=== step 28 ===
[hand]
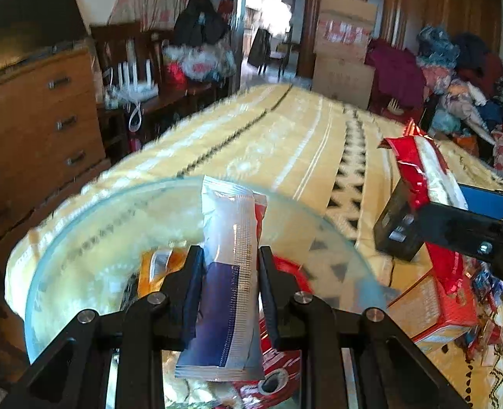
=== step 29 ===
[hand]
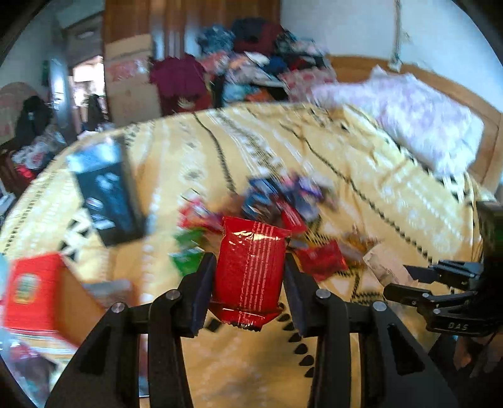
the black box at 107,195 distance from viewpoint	9.8 inches
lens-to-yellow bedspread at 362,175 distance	20.1 inches
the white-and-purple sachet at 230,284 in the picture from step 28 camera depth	3.8 inches
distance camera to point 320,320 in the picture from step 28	2.7 inches
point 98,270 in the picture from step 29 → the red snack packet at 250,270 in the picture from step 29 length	11.7 inches
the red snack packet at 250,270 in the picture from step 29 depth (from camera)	4.1 inches
